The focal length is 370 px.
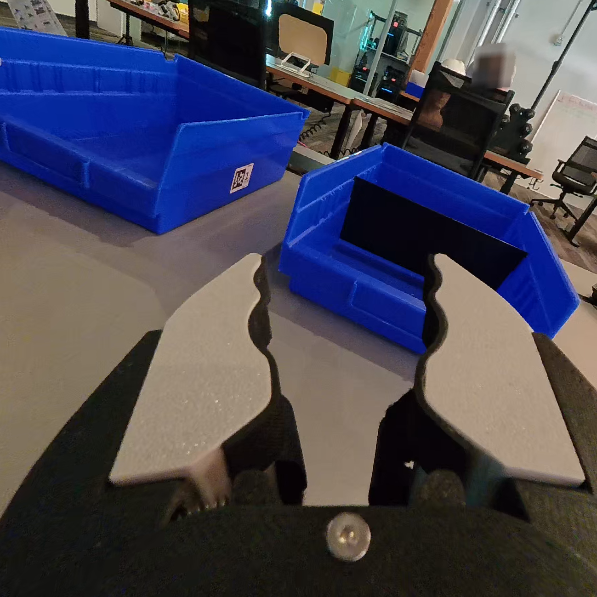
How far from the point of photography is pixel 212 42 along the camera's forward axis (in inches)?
79.12

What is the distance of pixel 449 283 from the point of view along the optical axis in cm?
10.4

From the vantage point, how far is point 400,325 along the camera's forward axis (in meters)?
0.281

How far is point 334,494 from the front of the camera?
196 millimetres

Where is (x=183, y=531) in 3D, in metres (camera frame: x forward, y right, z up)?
(0.054, -0.014, -0.031)

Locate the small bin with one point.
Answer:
(384, 270)

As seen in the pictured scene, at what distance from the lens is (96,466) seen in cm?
6.9

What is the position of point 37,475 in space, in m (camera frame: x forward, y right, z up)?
(0.069, -0.041, -0.028)

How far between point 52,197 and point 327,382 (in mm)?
290

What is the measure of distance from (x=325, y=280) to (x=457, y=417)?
0.745 ft

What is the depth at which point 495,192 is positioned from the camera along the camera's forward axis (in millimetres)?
454

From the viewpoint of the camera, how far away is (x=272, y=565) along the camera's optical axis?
0.050 metres

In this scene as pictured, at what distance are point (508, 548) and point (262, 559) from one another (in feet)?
0.106

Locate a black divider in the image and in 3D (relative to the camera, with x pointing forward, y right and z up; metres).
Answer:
[423,241], at (0.387, 0.142, 0.063)

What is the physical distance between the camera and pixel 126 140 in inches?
19.69
